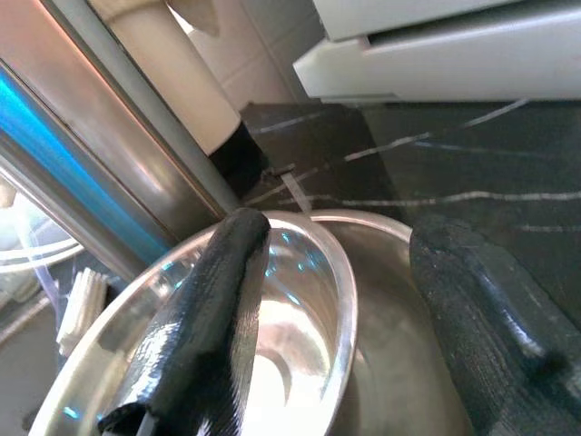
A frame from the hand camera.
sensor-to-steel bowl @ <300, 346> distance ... 164 mm.
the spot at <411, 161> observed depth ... 250 mm.
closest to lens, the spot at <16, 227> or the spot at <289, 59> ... The spot at <16, 227>.
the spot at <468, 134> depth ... 238 mm.
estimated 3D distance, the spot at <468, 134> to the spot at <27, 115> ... 273 mm.
